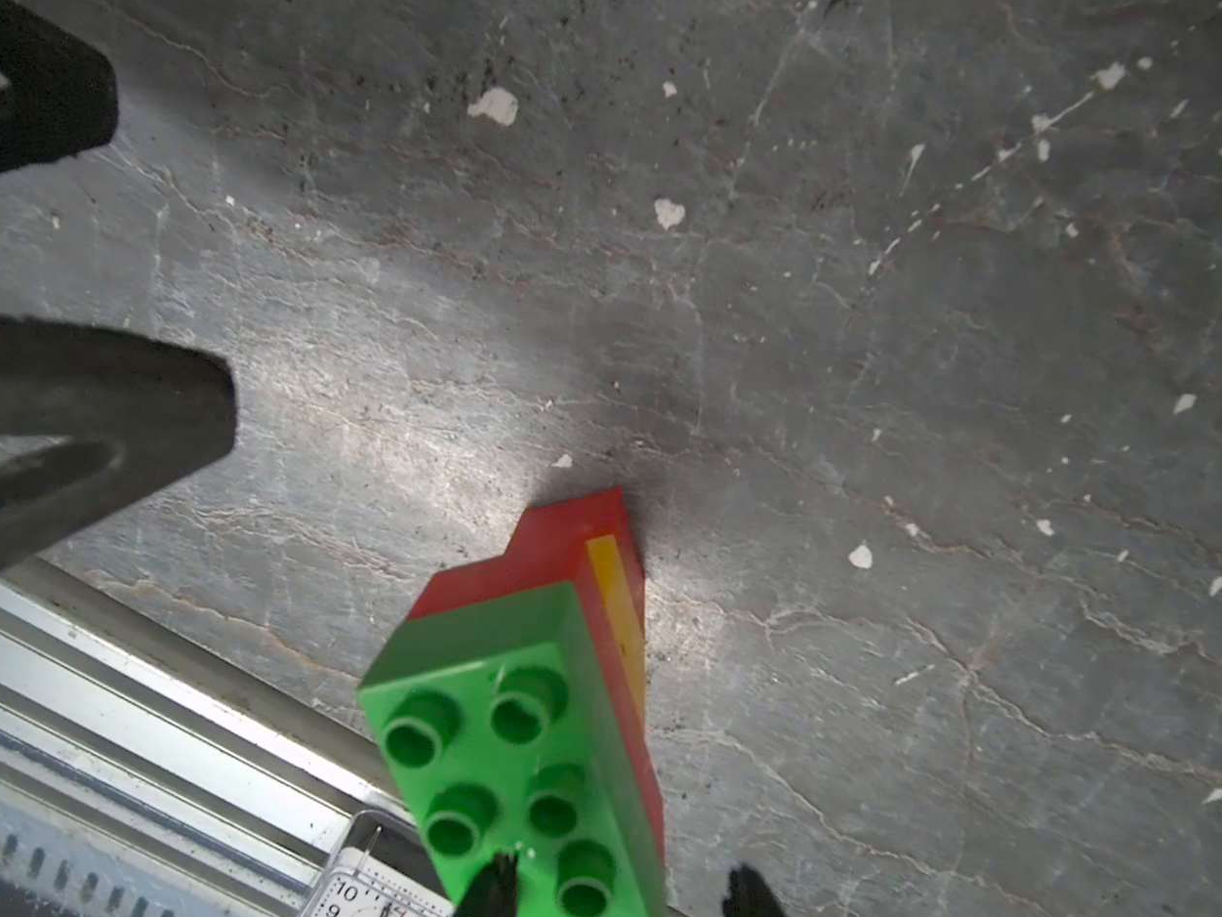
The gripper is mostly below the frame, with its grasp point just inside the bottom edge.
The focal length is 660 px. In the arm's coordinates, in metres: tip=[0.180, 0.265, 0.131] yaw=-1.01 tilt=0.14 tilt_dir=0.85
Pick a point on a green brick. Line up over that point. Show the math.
Green brick: pixel (526, 778)
Where the gripper would land: (636, 822)
Error right in the image: about -0.017 m
Error up in the image: about 0.011 m
Image right, in the arm's axes = (cos(yaw), sin(yaw)) = (cos(-1.01), sin(-1.01)) = (0.532, -0.847)
Image up, in the arm's axes = (-sin(yaw), cos(yaw)) = (0.847, 0.532)
Move = error right * image right + error up * image up = -0.017 * (0.532, -0.847) + 0.011 * (0.847, 0.532) = (0.000, 0.020) m
Goal = tip + move = (0.180, 0.265) + (0.000, 0.020) = (0.180, 0.285) m
Distance to move = sqrt(0.000^2 + 0.020^2) = 0.02000 m
Lined up to begin with (within 0.02 m)? 0.02000 >= 0.02, so no
